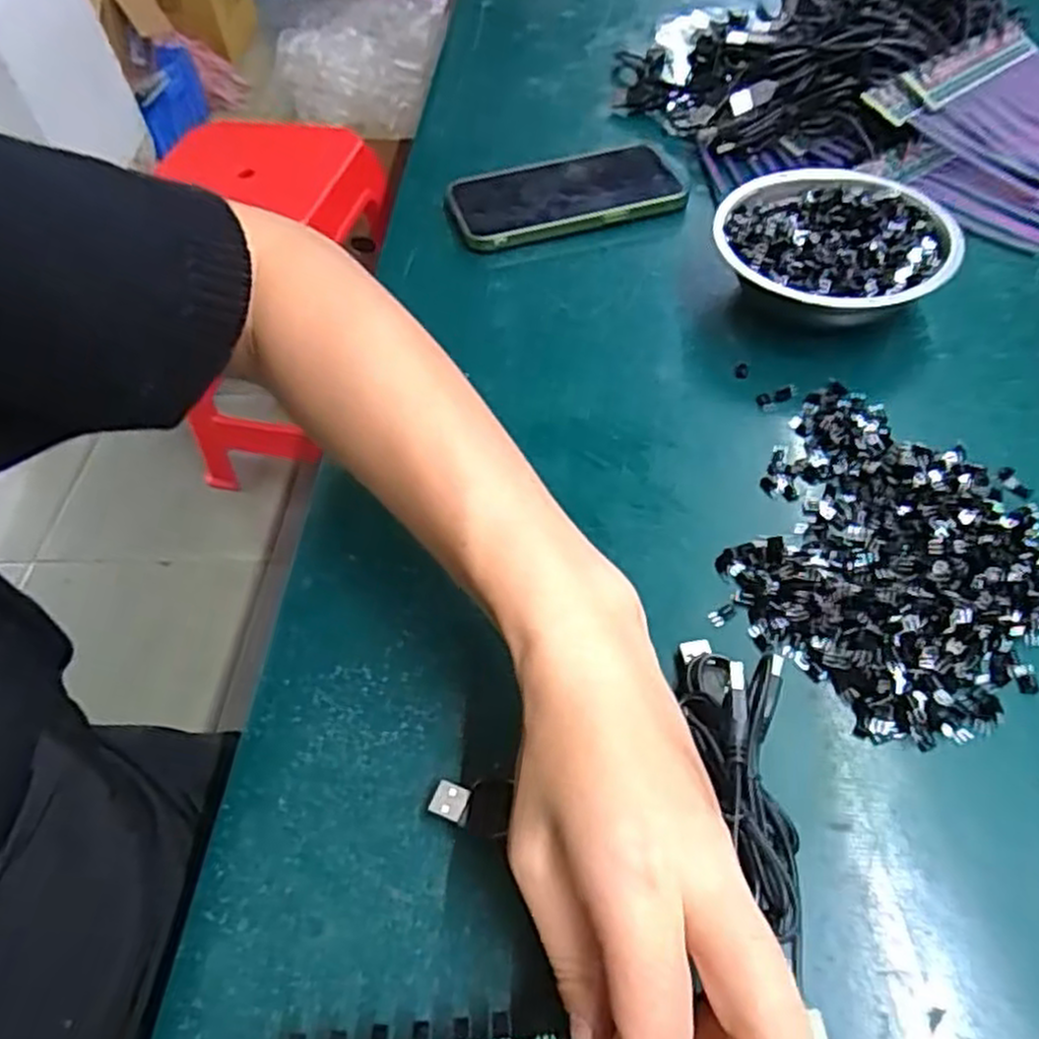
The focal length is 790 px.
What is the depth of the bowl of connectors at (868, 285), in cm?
44.1
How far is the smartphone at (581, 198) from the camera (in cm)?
52.0
